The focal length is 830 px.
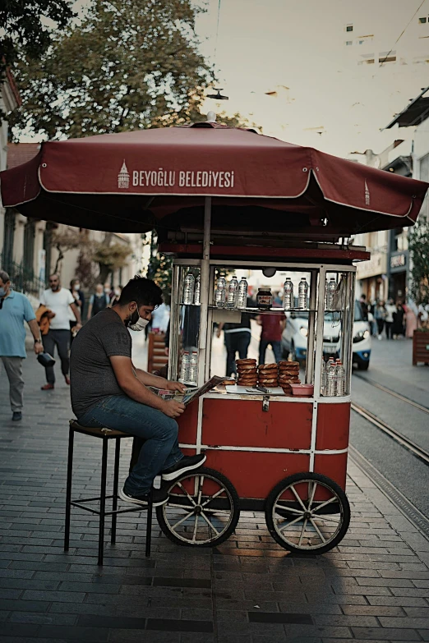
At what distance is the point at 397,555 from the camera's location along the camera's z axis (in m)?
5.63

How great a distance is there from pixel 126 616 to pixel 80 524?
5.92 ft

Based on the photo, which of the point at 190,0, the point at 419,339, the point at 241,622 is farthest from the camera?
the point at 419,339

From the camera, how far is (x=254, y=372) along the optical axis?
6.14 m

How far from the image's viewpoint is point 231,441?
225 inches

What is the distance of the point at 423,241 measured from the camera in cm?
2431

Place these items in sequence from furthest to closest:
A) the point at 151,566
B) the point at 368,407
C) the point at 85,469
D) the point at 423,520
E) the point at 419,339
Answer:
the point at 419,339, the point at 368,407, the point at 85,469, the point at 423,520, the point at 151,566

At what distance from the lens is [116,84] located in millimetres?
16938

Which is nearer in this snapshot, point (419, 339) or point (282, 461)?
point (282, 461)

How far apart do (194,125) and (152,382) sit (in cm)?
186

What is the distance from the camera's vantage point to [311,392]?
230 inches

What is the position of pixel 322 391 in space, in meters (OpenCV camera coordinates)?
(0.76, 0.49, 5.84)

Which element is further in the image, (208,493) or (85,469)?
(85,469)

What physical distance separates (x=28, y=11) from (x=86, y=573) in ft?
21.2

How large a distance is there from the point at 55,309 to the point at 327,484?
29.4ft

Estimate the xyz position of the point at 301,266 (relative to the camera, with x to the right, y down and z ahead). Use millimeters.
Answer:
(607, -385, 5836)

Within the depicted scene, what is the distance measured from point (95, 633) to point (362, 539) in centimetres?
257

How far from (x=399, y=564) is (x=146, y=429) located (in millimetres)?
1876

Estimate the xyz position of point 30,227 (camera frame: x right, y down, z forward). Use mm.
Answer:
(-7132, -3670, 32375)

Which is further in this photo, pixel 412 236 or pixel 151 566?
pixel 412 236

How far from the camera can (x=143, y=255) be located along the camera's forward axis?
702 inches

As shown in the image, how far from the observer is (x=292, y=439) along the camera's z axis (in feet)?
18.7

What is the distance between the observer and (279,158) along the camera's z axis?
190 inches
